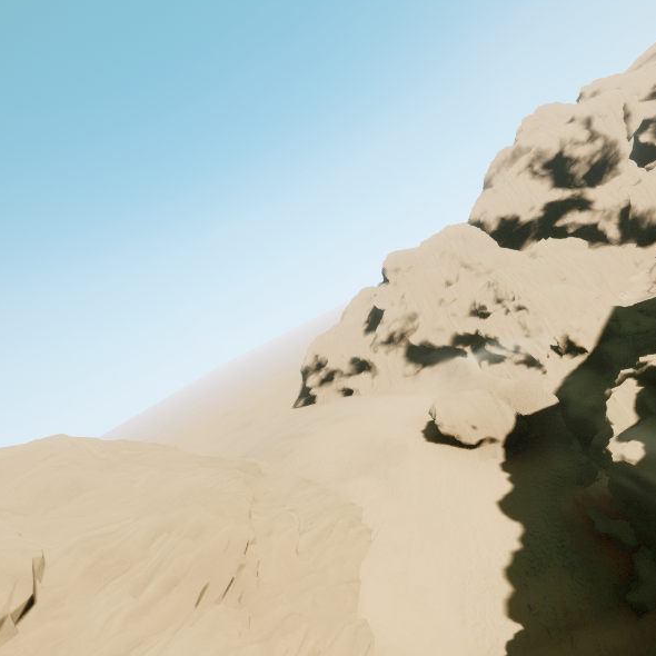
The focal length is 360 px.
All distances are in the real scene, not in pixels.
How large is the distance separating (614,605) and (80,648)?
2563 centimetres

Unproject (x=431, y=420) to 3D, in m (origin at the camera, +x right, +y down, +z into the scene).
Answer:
(14.30, 12.76, 48.33)

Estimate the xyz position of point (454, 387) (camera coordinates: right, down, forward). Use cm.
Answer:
(2136, 1011, 5946)

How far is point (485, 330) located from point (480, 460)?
30.0 metres

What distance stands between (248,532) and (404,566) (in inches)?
493

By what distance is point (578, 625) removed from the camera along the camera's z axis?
63.0ft

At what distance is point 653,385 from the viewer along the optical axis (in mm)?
18324

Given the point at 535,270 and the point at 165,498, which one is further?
the point at 535,270

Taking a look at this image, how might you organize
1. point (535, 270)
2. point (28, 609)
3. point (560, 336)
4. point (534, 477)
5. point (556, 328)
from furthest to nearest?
point (535, 270), point (556, 328), point (560, 336), point (534, 477), point (28, 609)

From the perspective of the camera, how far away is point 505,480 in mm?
32592

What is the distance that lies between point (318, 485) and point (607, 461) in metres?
28.1

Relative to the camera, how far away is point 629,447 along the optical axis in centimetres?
1579

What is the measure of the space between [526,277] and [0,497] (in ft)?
243

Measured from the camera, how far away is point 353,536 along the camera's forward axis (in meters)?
27.3

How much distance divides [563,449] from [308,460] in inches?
1132

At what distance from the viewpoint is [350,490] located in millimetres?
36358

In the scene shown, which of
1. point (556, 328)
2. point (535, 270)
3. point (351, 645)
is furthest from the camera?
point (535, 270)

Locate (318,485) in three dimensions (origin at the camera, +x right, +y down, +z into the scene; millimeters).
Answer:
(-958, 17377, 39211)

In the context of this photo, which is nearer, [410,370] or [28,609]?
[28,609]

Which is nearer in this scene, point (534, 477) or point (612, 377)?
point (612, 377)

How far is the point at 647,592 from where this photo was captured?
17.9 m

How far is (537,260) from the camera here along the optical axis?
7302cm

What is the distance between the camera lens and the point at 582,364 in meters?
30.3
